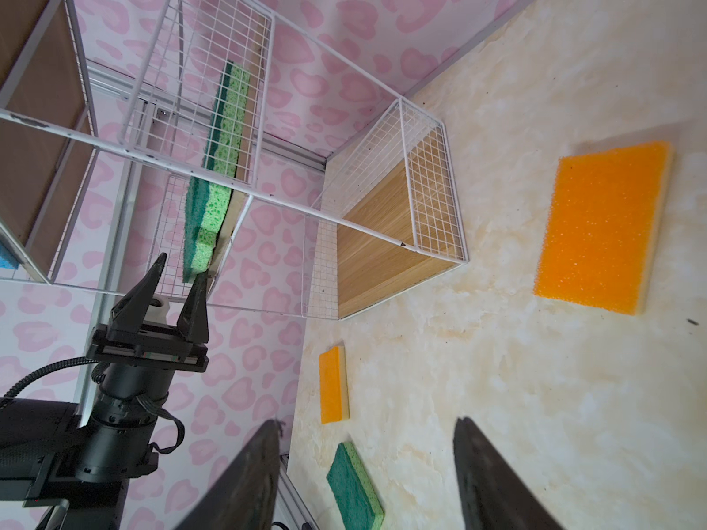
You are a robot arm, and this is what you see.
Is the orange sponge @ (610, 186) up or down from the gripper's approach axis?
It's up.

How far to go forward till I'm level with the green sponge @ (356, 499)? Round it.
Around 17 centimeters to go.

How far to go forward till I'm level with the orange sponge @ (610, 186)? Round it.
Around 16 centimeters to go.

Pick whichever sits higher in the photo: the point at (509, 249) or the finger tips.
In the photo, the point at (509, 249) appears higher than the finger tips.

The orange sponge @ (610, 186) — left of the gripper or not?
No

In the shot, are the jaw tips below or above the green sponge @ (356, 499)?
In the shot, the jaw tips are above the green sponge @ (356, 499).

